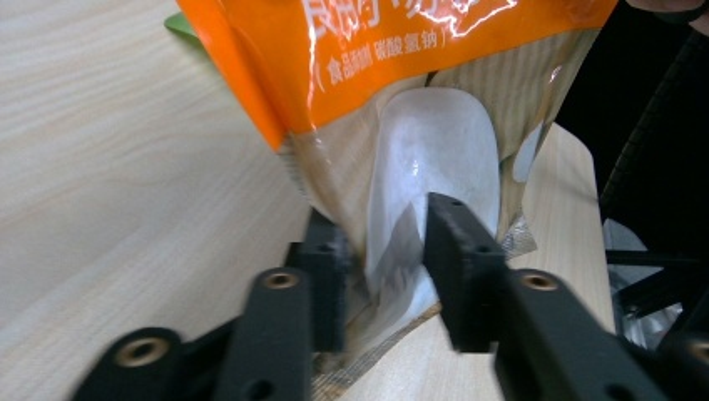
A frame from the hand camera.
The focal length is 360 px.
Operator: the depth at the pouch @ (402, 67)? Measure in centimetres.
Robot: I'd say 9.1 cm.
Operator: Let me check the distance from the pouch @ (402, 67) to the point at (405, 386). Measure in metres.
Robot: Straight line: 0.117 m.
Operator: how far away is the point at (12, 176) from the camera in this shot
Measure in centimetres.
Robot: 13.0 cm or so.
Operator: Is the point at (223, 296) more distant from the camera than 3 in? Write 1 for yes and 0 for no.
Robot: 1
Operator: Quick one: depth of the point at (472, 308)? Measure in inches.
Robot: Close to 3.0 in.
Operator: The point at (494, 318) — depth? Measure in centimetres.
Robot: 7.5 cm.
